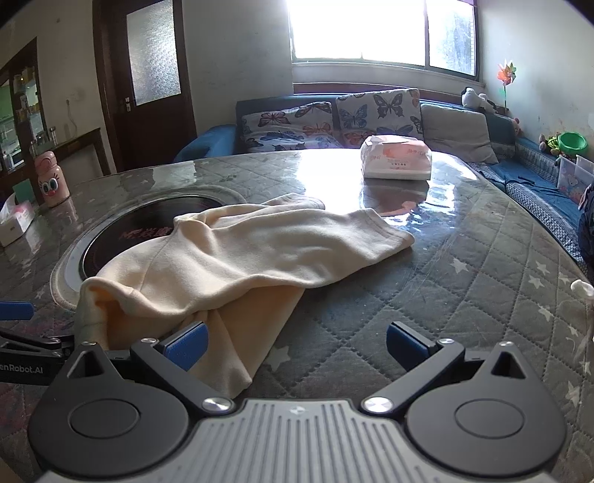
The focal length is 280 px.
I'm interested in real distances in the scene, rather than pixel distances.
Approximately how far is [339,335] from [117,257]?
18.9 cm

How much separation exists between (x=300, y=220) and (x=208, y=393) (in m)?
0.229

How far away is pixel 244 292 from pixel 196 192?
0.320 metres

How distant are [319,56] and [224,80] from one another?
1082mm

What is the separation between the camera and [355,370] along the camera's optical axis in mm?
175

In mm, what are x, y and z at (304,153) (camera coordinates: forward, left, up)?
(586, -16, 232)

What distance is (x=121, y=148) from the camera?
2.010 m

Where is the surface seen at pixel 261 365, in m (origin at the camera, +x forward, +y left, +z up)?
(0.183, 0.025, -0.076)

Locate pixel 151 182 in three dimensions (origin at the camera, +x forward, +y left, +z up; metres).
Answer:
(0.530, 0.318, 0.165)

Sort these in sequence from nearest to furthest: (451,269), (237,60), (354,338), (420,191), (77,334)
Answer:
(77,334)
(354,338)
(451,269)
(420,191)
(237,60)

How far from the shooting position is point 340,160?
53.5 centimetres

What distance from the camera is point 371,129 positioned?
5.476 feet

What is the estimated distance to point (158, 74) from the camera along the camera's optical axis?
184.3 centimetres

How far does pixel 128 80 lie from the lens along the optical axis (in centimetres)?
177.8

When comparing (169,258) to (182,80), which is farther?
(182,80)

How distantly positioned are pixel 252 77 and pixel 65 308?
2.001 metres

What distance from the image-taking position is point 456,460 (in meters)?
0.034

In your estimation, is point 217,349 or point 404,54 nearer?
point 217,349

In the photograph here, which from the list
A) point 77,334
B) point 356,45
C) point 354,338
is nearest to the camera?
point 77,334

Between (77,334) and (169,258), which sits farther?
(169,258)

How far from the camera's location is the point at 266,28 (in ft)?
4.840

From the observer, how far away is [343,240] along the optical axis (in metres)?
0.259

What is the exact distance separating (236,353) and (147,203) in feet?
1.273
